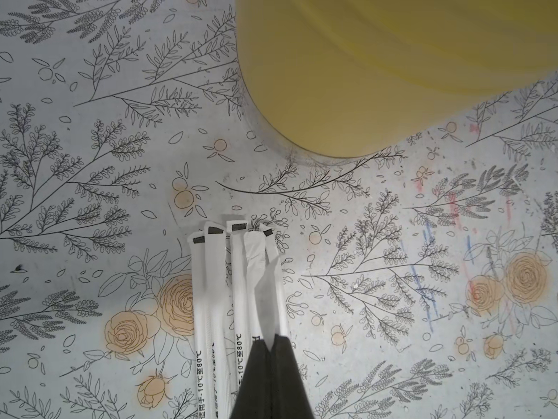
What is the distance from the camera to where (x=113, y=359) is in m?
0.148

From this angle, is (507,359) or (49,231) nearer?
(49,231)

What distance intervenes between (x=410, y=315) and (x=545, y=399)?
134mm

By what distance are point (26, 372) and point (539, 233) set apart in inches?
14.92

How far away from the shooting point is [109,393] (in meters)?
0.147

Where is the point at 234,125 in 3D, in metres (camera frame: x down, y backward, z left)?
(-0.054, -0.166, 0.031)

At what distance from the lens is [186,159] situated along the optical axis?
0.160 metres

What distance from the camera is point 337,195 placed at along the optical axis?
177mm

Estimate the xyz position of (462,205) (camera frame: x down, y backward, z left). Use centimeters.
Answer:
(-0.3, -19.3, -14.2)

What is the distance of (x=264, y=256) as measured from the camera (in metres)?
0.161

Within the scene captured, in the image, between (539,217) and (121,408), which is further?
(539,217)

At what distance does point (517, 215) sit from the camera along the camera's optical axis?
7.91 inches

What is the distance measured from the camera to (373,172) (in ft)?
0.596

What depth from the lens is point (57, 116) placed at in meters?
0.147

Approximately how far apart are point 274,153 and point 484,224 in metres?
0.173

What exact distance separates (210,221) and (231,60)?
0.106 meters

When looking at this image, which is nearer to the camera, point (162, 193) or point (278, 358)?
point (278, 358)

